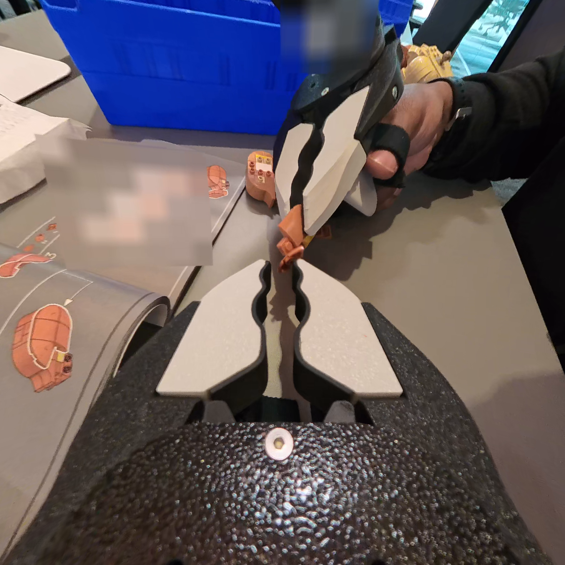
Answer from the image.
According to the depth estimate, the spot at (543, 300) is 22.6 centimetres from the camera.
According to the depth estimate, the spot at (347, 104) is 14.7 centimetres from the camera.
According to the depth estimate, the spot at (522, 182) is 34.5 centimetres from the camera.
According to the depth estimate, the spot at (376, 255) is 22.7 centimetres from the camera.
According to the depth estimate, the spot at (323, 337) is 7.9 centimetres from the camera.
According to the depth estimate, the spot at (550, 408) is 17.3 centimetres from the camera.
